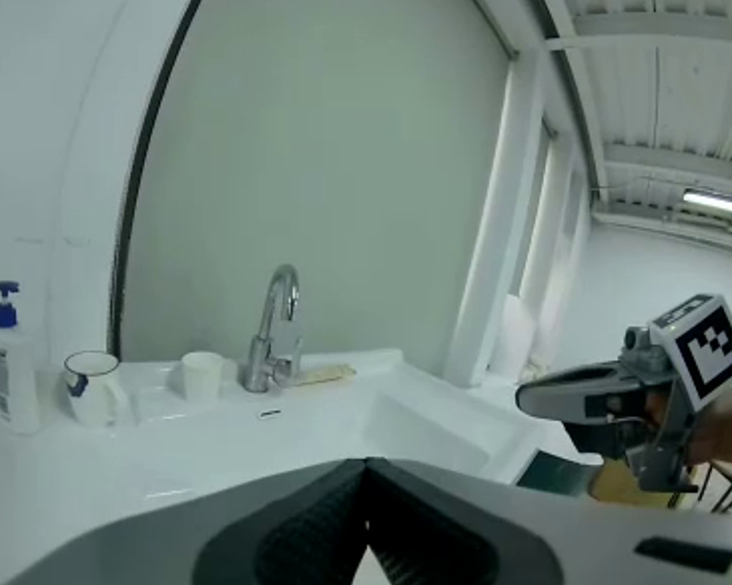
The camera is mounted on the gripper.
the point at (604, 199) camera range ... 349.9 centimetres
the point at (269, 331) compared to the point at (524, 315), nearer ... the point at (269, 331)
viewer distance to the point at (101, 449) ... 30.2 centimetres
